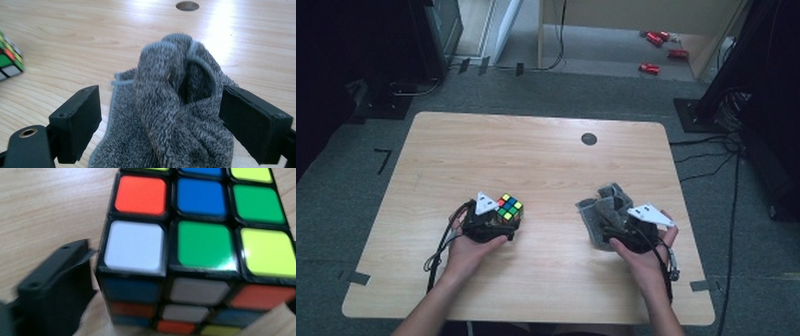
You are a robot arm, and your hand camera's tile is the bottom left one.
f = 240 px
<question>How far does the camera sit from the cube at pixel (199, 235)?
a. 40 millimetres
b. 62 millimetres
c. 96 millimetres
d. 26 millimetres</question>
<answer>b.</answer>
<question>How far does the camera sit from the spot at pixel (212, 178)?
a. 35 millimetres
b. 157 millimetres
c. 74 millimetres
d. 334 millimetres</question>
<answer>c.</answer>
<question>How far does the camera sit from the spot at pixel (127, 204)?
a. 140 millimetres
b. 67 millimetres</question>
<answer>b.</answer>
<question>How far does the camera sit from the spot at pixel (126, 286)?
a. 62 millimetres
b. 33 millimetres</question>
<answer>a.</answer>
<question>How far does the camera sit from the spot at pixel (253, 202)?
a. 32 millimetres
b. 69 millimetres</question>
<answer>b.</answer>
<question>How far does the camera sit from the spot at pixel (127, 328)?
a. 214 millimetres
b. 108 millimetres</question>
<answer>b.</answer>
